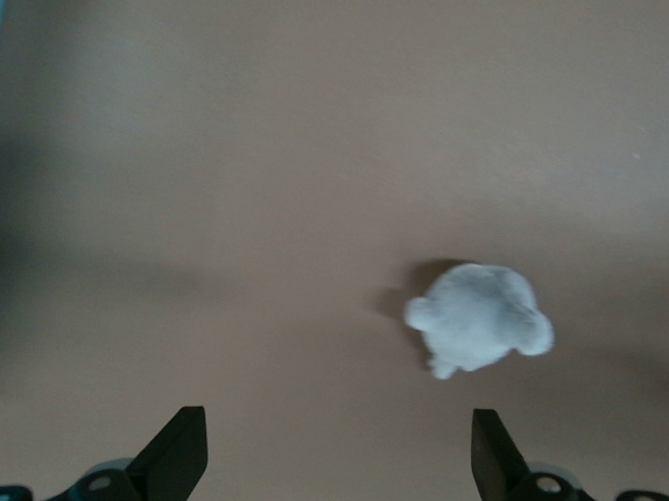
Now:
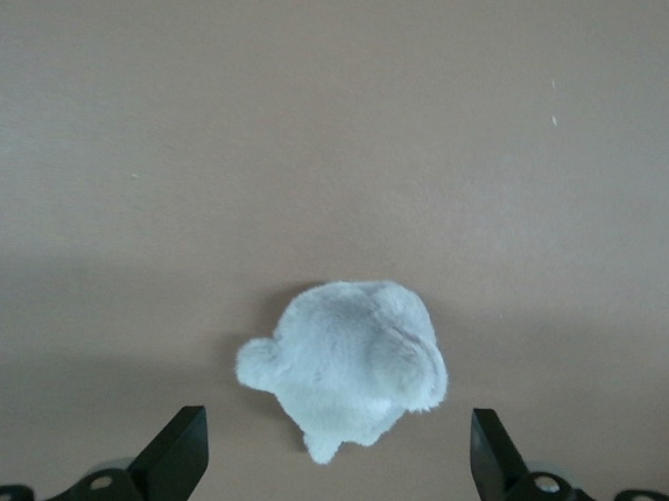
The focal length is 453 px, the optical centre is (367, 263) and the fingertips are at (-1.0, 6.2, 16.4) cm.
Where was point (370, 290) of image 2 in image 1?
[497, 274]
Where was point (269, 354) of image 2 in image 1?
[429, 309]
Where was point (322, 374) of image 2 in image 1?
[467, 326]
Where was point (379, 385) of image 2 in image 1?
[507, 338]
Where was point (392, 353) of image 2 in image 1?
[518, 320]
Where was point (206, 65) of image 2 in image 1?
[396, 98]
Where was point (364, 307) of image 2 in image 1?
[496, 286]
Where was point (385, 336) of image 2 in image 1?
[512, 308]
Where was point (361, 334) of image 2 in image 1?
[495, 304]
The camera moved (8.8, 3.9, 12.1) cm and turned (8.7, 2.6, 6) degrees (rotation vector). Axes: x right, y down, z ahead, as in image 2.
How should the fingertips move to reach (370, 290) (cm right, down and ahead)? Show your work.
Same point in image 1: (497, 274)
Lens distortion: small
With the camera's turn undone = (497, 274) rotated by (-8.7, -2.6, -6) degrees = (481, 330)
Disparity in x = 481 - 370 = 111 px
Pixels from centre = 481 - 367 = 114 px
Depth = (focal length · move right - pixels from centre · move ahead) / disparity = (453 · 8.8 - 114 · 12.1) / 111 = (3986.4 - 1379.4) / 111 = 2607 / 111 = 23.5 cm
Right of the camera = (x - centre x) · depth / focal length = (370 - 367) · 23.5 / 453 = 0.2 cm
Down from the camera = (y - centre y) · depth / focal length = (290 - 263) · 23.5 / 453 = 1.4 cm
From the fingertips = (right, down, depth) - fingertips = (0.2, 1.4, 23.5) - (-1.0, 6.2, 16.4) = (1.2, -4.8, 7.1) cm
Between the fingers? no
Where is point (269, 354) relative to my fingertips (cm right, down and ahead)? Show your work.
Same point in image 1: (429, 309)
Lens distortion: small
With the camera's turn undone = (429, 309) rotated by (-8.7, -2.6, -6) degrees = (418, 374)
Disparity in x = 418 - 269 = 149 px
Pixels from centre = 418 - 367 = 51 px
Depth = (focal length · move right - pixels from centre · move ahead) / disparity = (453 · 8.8 - 51 · 12.1) / 149 = (3986.4 - 617.1) / 149 = 3369.3 / 149 = 22.6 cm
Right of the camera = (x - centre x) · depth / focal length = (269 - 367) · 22.6 / 453 = -4.9 cm
Down from the camera = (y - centre y) · depth / focal length = (354 - 263) · 22.6 / 453 = 4.5 cm
From the fingertips = (right, down, depth) - fingertips = (-4.9, 4.5, 22.6) - (-1.0, 6.2, 16.4) = (-3.9, -1.7, 6.2) cm
Between the fingers? no
